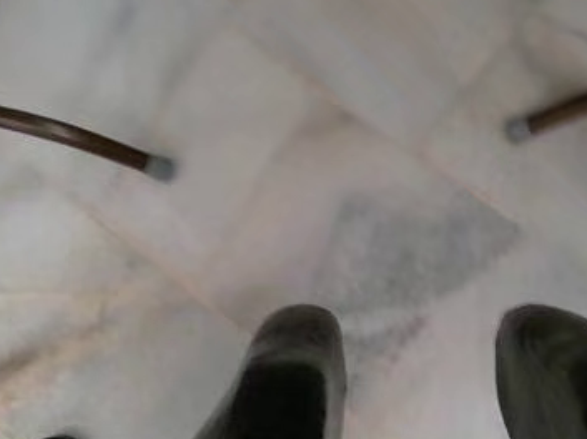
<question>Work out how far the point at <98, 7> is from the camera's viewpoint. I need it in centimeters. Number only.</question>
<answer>85.5</answer>
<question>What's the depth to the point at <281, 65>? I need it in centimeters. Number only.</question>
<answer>77.3</answer>
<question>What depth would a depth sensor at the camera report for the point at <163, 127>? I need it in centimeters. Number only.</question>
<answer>77.3</answer>
